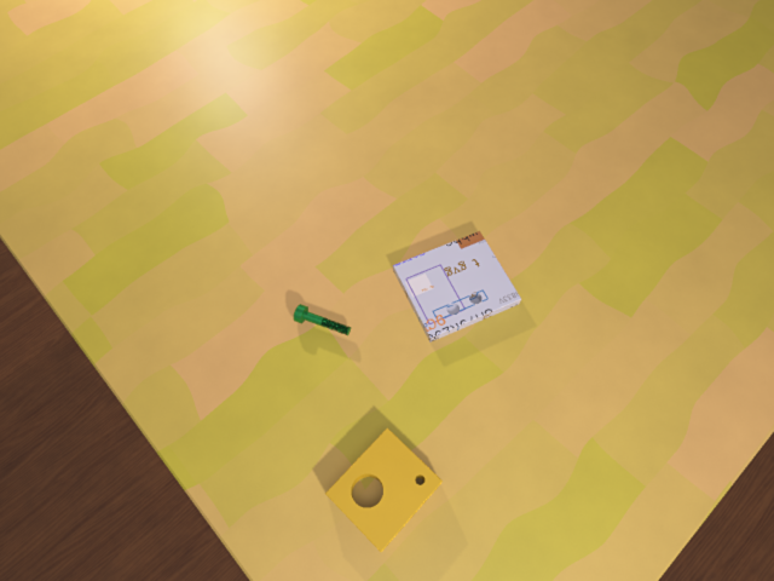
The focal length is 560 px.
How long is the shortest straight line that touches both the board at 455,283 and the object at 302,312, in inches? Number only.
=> 2.1
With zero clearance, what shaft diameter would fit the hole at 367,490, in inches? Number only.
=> 0.9
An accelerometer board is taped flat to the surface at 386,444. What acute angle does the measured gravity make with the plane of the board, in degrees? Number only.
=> 90
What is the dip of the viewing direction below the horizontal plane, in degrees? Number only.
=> 64
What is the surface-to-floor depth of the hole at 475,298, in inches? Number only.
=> 0.4
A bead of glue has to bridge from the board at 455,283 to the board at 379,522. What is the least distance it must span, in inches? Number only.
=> 3.2
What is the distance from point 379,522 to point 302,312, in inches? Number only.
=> 6.7
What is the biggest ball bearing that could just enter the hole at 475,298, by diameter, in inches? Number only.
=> 0.4
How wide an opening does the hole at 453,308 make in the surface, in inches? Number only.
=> 0.4
